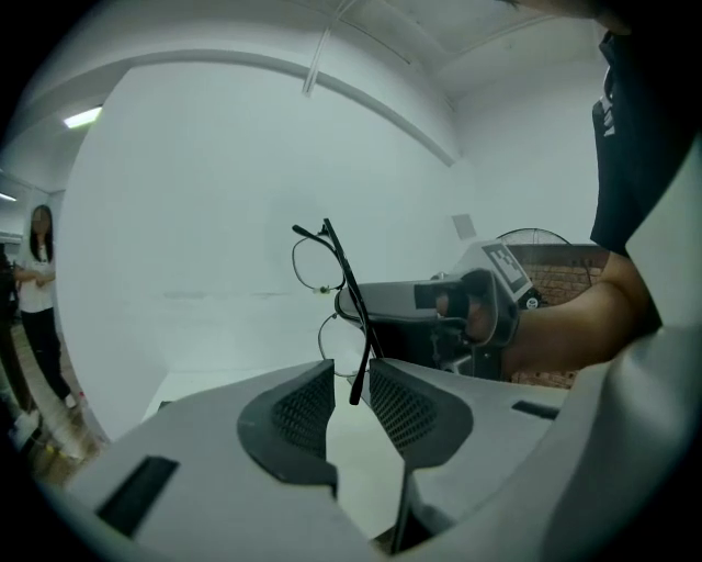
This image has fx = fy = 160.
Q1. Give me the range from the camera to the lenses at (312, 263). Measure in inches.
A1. about 25 in

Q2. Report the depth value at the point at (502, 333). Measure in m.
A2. about 0.10 m

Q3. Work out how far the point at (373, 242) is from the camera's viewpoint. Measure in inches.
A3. about 31 in

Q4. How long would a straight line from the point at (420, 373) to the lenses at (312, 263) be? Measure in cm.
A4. about 60 cm

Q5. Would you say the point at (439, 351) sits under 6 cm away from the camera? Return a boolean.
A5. false

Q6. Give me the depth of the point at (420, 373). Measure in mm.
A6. about 81 mm

